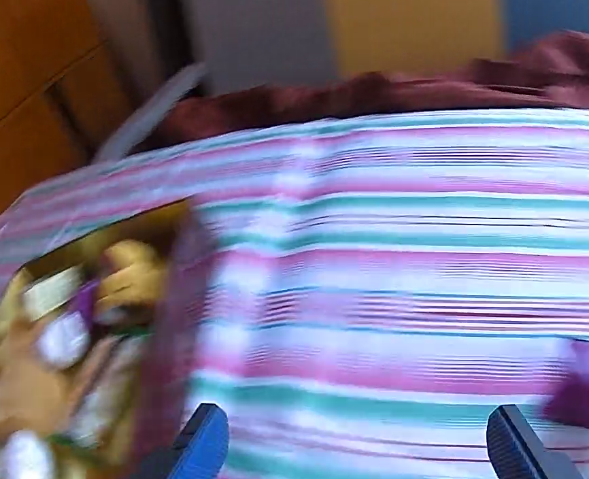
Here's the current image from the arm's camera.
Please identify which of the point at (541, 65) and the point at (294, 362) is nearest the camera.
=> The point at (294, 362)
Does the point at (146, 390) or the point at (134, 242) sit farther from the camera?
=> The point at (134, 242)
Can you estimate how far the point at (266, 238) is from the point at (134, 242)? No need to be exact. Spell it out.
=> Fourteen centimetres
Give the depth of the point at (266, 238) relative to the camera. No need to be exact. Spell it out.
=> Thirty-six centimetres
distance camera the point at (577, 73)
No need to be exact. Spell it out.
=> Forty-six centimetres
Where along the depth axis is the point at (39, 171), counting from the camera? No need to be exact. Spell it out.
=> One hundred ten centimetres
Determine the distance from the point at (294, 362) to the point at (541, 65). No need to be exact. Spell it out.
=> Fifty-two centimetres
